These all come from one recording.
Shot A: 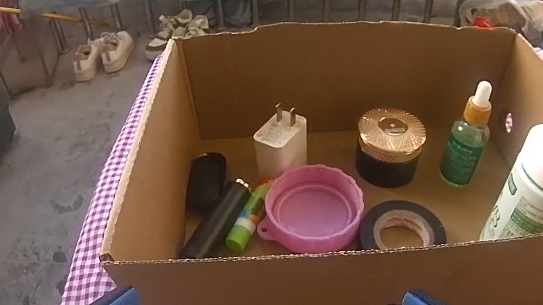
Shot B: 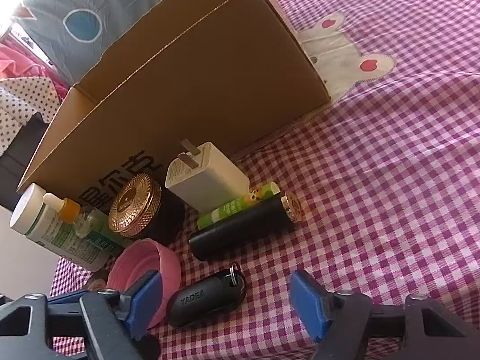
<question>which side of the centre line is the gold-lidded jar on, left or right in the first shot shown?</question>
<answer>right</answer>
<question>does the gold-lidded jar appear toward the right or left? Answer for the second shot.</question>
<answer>left</answer>
